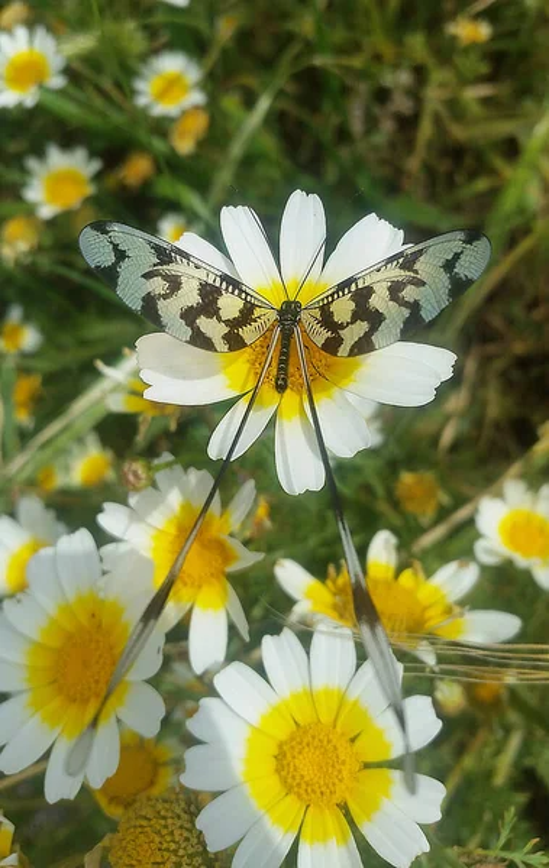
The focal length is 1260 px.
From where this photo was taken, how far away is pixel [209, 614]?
Approx. 0.180 meters.

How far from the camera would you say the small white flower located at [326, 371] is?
Approx. 0.174 meters.

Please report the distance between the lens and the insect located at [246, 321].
Approx. 0.172 meters.

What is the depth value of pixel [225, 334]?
Approx. 0.171 meters.

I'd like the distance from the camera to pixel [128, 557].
Approx. 0.181 meters.

